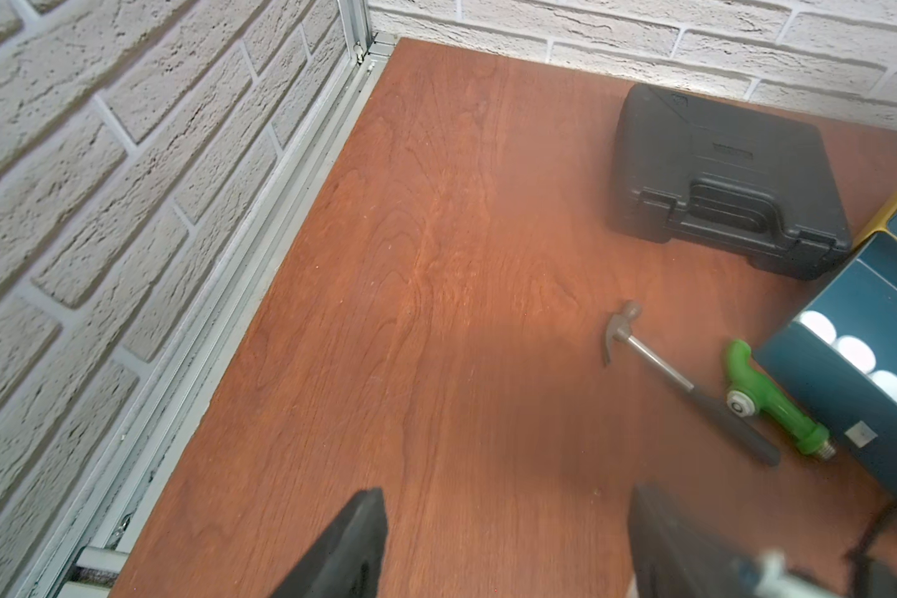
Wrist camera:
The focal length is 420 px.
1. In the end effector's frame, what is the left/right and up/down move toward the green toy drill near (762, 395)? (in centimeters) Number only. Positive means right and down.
[21.9, 17.5]
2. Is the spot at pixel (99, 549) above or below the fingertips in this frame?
below
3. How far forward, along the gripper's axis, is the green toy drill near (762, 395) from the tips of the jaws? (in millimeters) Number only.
213
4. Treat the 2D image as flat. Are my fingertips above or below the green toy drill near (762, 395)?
below
